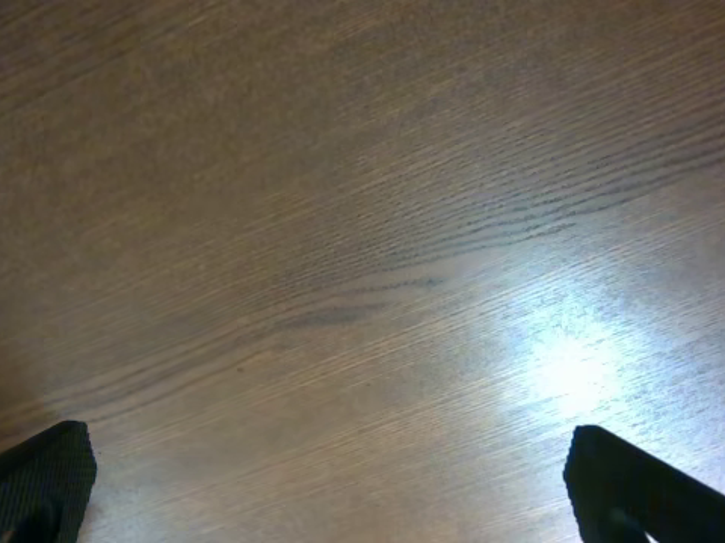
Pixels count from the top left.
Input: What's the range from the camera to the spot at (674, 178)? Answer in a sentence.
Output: From the look of it, the spot at (674, 178) is 10.6 inches from the camera.
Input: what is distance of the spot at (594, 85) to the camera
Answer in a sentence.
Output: The spot at (594, 85) appears at a camera distance of 9.8 inches.
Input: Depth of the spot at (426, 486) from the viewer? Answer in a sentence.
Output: The spot at (426, 486) has a depth from the camera of 12.7 inches.
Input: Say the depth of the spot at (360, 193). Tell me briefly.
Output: The spot at (360, 193) sits 10.0 inches from the camera.
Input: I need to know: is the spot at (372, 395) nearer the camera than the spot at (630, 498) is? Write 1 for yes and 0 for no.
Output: 0
